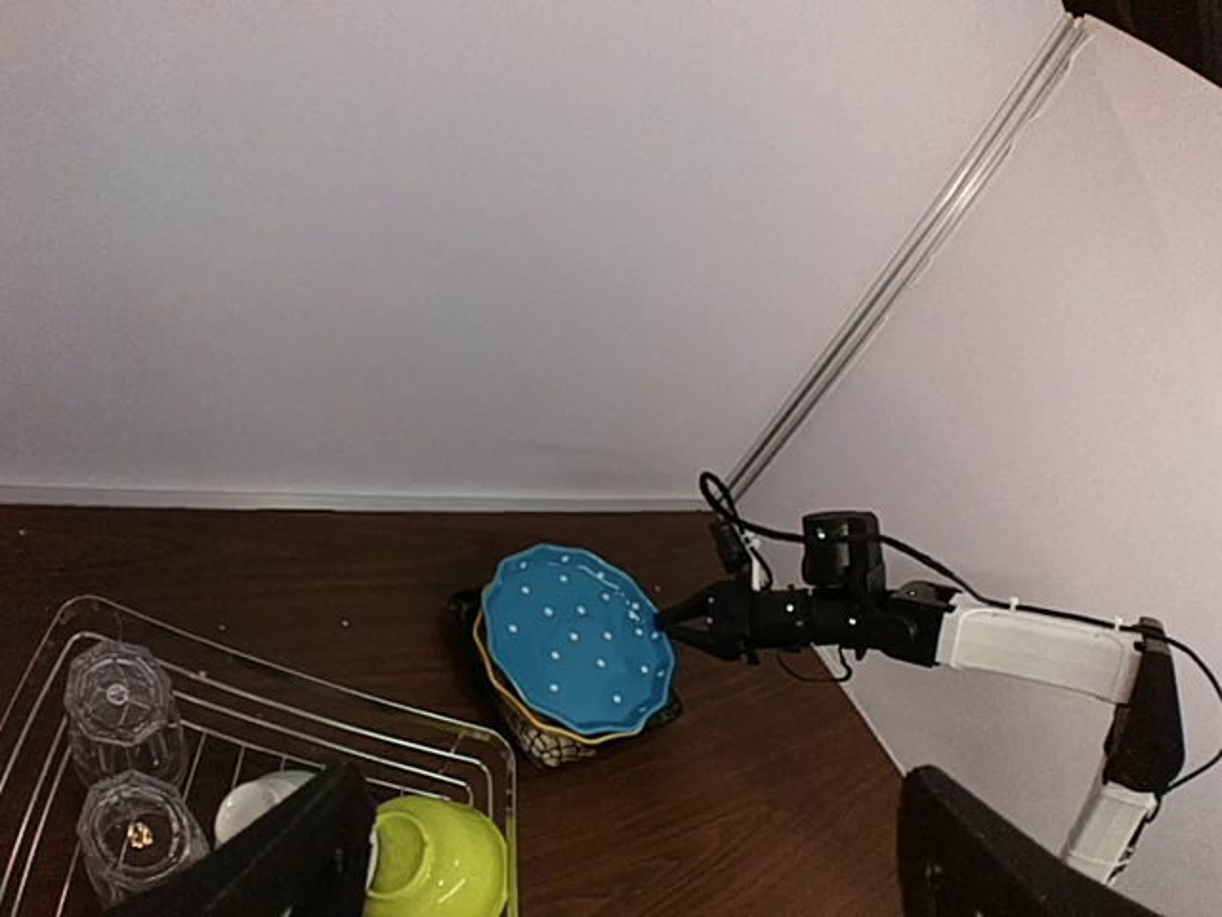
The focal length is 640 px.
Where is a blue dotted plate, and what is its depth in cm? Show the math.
Pixel: (575, 639)
Edge pixels: (488, 590), (670, 691)
Size in the image = sqrt((670 - 488)^2 + (691 - 590)^2) = 208 px
Physical size: about 19.2 cm
Distance from the camera = focal length * physical size / size in the image = 640 * 19.2 / 208 = 59.1 cm
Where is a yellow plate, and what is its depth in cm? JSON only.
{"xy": [506, 692], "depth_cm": 50.1}
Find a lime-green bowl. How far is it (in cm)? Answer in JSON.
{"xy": [440, 849], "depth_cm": 31.7}
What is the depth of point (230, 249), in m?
0.407
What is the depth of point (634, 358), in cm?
71.9
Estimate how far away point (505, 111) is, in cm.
44.4
